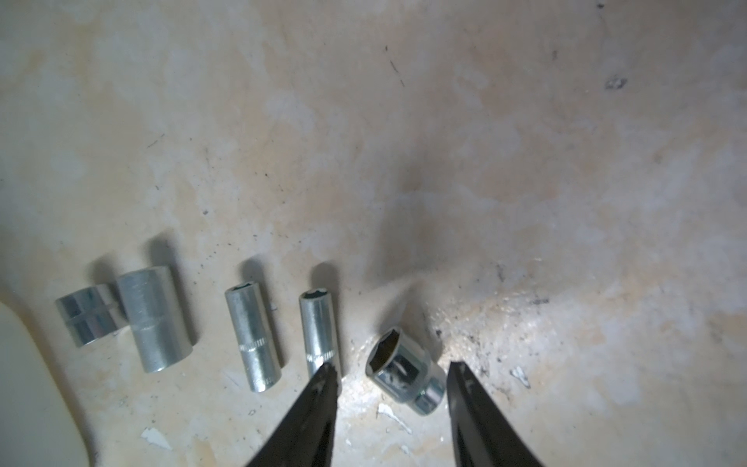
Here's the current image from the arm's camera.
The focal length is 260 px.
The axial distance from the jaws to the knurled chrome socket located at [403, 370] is 0.9 cm.
